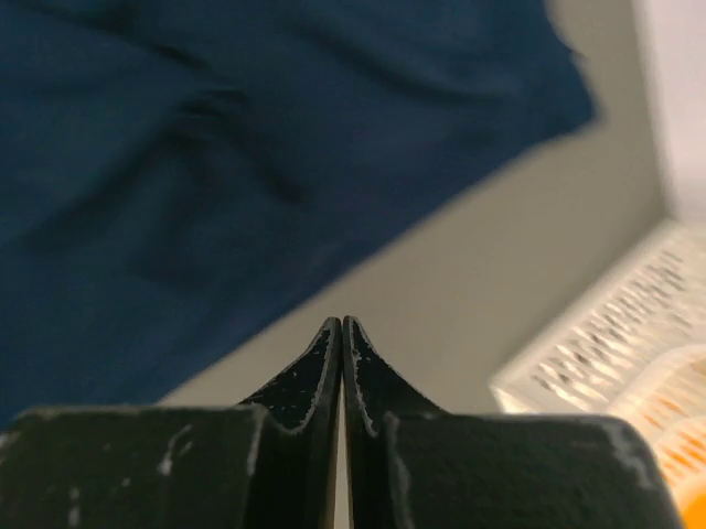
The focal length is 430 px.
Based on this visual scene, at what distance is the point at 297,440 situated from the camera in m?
0.042

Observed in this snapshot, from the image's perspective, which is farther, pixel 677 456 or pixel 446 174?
pixel 677 456

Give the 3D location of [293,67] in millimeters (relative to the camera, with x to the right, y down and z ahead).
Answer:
(-32, -108, 232)

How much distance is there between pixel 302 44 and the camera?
0.231 metres

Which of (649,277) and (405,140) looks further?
(649,277)

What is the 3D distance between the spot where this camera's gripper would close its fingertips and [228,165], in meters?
0.125

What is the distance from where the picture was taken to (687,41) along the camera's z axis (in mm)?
330

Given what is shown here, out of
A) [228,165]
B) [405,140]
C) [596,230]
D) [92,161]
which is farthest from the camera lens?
[596,230]

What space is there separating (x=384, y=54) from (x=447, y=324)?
0.194m

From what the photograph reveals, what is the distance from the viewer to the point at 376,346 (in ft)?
1.004

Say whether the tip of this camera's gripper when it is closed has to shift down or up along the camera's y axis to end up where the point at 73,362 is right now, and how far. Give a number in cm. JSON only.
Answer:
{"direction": "down", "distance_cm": 2.8}

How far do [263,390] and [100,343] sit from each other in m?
0.176

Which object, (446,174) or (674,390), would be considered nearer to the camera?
(446,174)

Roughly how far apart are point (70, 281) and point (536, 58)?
324 millimetres

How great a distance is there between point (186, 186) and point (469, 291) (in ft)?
0.709

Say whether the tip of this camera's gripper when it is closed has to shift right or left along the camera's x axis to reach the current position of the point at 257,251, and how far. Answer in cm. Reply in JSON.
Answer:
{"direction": "left", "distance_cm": 5.1}

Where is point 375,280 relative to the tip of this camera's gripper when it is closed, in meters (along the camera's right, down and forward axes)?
(0.019, -0.012, 0.143)

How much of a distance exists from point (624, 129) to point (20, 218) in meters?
0.435

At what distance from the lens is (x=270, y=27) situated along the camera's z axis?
0.221 meters

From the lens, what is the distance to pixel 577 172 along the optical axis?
1.167 ft

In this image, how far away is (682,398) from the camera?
0.368 m

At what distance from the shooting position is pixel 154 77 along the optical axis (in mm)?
203

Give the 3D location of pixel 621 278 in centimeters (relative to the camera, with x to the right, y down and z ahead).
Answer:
(24.6, 0.9, 39.3)

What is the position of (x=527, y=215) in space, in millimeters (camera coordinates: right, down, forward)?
(139, -42, 342)

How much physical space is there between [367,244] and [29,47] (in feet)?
0.633

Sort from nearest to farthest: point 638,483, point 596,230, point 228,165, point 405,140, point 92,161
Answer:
point 638,483
point 92,161
point 228,165
point 405,140
point 596,230

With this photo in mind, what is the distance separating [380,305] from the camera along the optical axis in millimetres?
299
